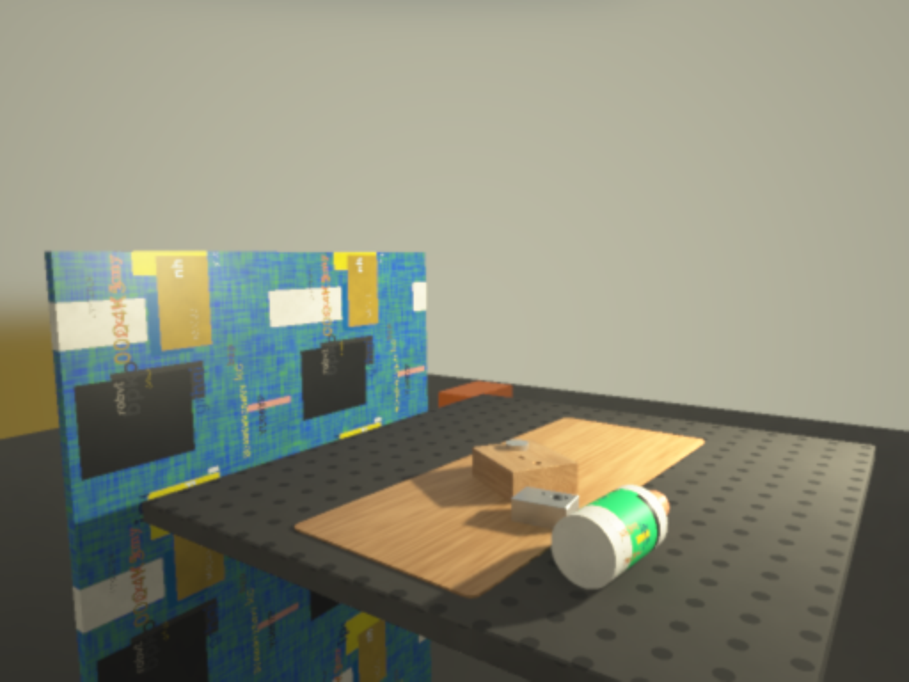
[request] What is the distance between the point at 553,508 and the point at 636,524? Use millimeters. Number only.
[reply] 120
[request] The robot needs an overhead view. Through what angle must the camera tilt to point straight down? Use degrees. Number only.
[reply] 83
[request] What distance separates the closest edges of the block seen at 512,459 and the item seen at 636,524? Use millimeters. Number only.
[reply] 117
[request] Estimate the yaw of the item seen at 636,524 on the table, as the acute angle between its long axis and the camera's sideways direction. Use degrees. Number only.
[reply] 48
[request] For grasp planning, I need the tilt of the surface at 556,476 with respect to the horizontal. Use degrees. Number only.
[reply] 89
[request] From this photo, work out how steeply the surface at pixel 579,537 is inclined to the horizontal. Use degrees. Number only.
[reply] 90
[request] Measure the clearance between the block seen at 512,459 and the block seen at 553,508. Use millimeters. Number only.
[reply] 15
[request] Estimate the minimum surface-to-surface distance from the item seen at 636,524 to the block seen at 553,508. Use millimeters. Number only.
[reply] 38
